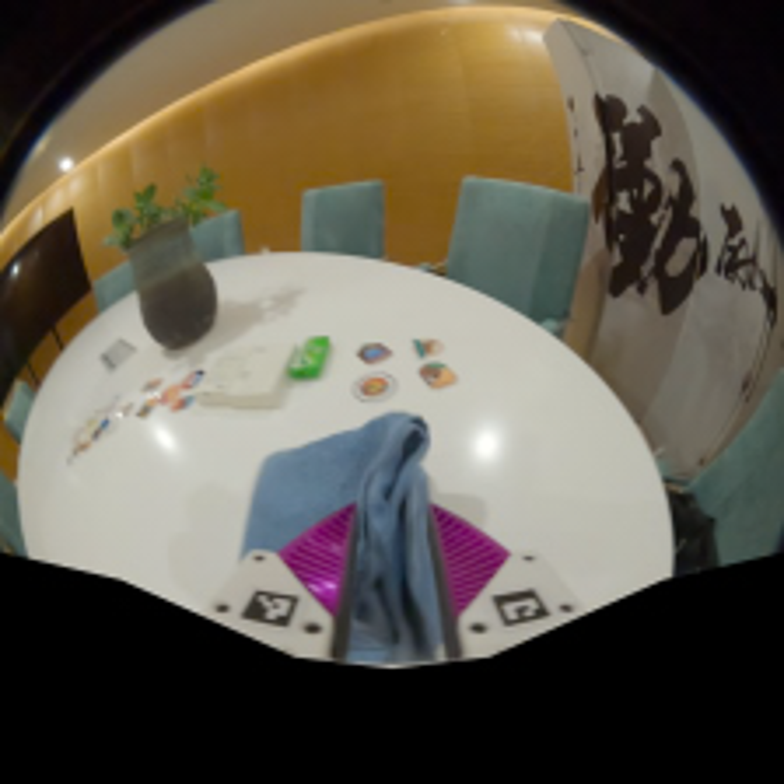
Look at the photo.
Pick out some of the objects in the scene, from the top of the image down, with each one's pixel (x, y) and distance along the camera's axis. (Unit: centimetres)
1. teal chair: [337, 218], 127.6 cm
2. teal chair: [222, 236], 142.3 cm
3. teal chair: [516, 243], 81.6 cm
4. dark grey vase: [176, 288], 48.4 cm
5. colorful sticker: [425, 348], 46.8 cm
6. colorful sticker: [372, 351], 47.4 cm
7. green packet: [309, 358], 43.9 cm
8. colorful sticker: [439, 376], 41.3 cm
9. white box: [250, 376], 41.4 cm
10. colorful sticker: [194, 379], 47.7 cm
11. round coaster: [372, 386], 41.1 cm

